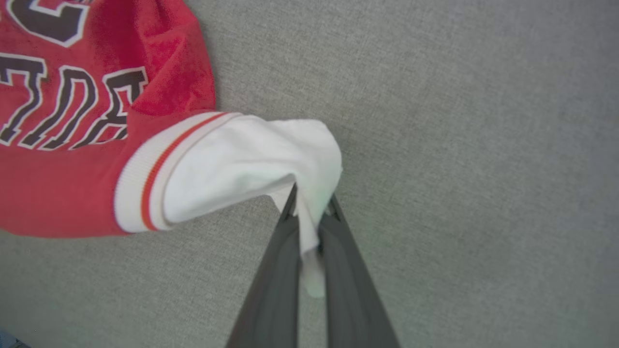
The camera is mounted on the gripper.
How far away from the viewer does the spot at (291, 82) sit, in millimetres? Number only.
147
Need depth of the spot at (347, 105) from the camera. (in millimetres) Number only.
147
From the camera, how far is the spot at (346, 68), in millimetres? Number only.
147
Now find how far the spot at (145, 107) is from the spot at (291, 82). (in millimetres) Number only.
83
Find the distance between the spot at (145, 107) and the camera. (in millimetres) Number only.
125
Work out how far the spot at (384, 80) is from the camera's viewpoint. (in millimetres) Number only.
147
